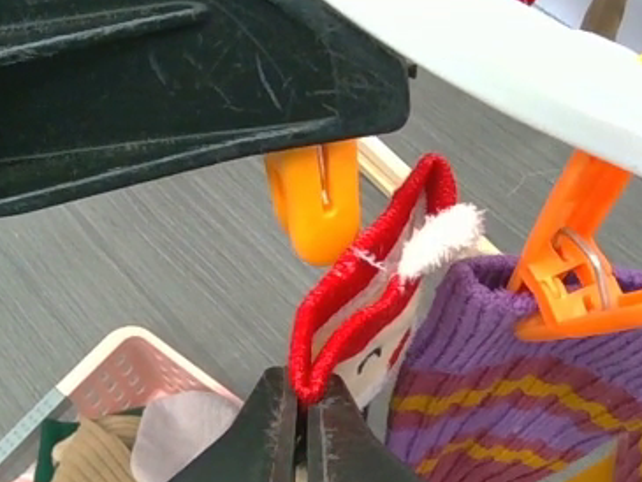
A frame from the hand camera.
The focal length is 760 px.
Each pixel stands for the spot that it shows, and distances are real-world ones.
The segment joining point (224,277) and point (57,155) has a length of 488 mm.
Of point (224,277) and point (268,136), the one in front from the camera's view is point (268,136).
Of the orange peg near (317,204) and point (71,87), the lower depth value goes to point (71,87).
